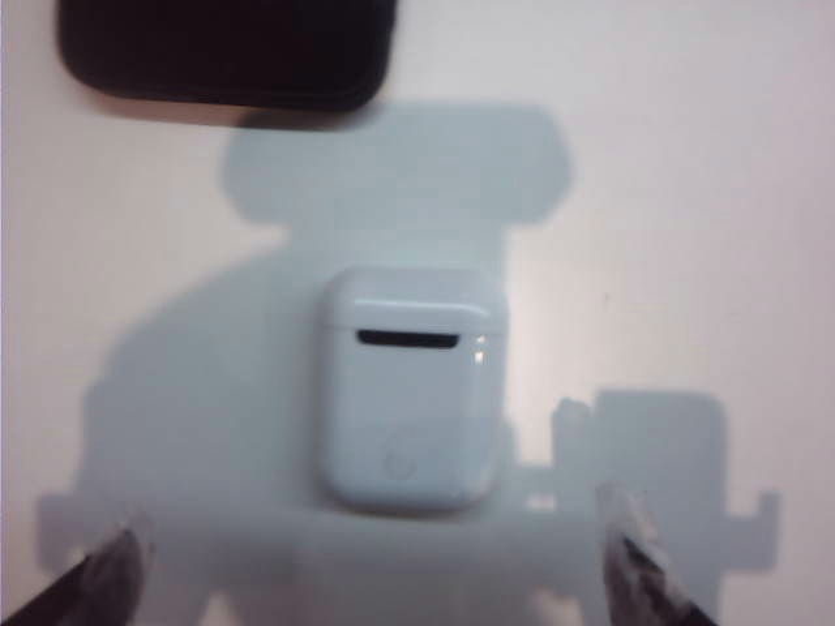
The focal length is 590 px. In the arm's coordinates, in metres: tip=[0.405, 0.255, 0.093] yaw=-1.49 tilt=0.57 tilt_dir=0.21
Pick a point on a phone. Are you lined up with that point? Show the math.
Phone: pixel (315, 55)
Where the gripper would land: (396, 487)
Error right in the image ≈ -0.021 m
Error up in the image ≈ 0.097 m
Image right, in the arm's axes = (cos(yaw), sin(yaw)) = (cos(-1.49), sin(-1.49)) = (0.081, -0.997)
Image up, in the arm's axes = (-sin(yaw), cos(yaw)) = (0.997, 0.081)
Move = error right × image right + error up × image up = -0.021 × (0.081, -0.997) + 0.097 × (0.997, 0.081) = (0.095, 0.029) m
Goal = tip + move = (0.405, 0.255) + (0.095, 0.029) = (0.500, 0.284) m
Length of the move = √(0.095² + 0.029²) = 0.099 m
Lined up (within 0.02 m)? 0.099 ≥ 0.02, so no
